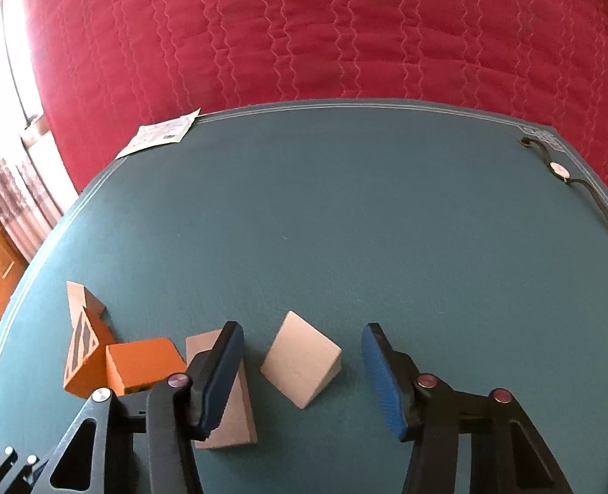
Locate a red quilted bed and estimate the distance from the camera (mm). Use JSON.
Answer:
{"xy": [322, 32], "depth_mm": 312}

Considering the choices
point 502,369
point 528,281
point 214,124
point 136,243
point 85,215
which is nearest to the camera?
point 502,369

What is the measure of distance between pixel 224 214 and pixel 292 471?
0.609 feet

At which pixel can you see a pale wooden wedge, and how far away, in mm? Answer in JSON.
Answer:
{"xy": [300, 365], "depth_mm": 111}

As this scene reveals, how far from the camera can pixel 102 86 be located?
1.292 ft

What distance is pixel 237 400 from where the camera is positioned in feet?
0.337

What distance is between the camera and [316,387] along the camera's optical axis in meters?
0.106

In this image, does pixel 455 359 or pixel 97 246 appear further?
pixel 97 246

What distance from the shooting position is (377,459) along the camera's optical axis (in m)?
0.088

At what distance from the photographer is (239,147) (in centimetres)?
29.5

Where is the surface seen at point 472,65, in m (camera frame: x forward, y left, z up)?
(0.290, -0.260, 0.282)

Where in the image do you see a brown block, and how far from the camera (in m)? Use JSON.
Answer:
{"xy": [229, 424], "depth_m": 0.095}

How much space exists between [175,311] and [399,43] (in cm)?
43.4

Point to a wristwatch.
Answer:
(564, 174)

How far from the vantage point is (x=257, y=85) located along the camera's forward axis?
38.6 cm

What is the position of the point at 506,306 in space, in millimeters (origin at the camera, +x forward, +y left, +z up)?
(126, -121, -34)

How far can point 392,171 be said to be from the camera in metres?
0.224

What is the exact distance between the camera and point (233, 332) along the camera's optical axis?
0.355 ft

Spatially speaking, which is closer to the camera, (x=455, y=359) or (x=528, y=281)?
(x=455, y=359)

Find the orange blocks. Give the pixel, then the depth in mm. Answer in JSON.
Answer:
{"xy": [142, 365], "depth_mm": 110}

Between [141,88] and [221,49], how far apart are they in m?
0.195

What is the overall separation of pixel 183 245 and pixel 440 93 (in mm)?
415
